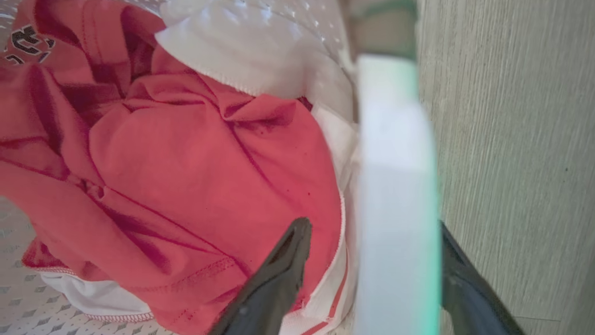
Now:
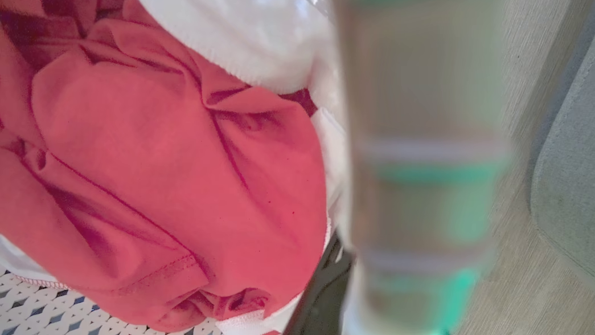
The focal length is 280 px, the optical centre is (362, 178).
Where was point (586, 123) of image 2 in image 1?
out of view
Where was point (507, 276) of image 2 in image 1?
out of view
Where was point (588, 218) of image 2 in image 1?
out of view
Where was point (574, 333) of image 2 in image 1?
out of view
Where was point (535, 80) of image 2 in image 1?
out of view
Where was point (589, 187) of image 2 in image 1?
out of view
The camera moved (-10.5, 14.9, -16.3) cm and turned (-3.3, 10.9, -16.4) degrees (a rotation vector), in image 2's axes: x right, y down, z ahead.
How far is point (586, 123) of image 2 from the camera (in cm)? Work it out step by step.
Match in image 1: out of view, so can't triangulate
Depth: about 23.2 cm
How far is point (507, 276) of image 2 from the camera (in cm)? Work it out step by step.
Match in image 1: out of view, so can't triangulate
Depth: about 44.5 cm
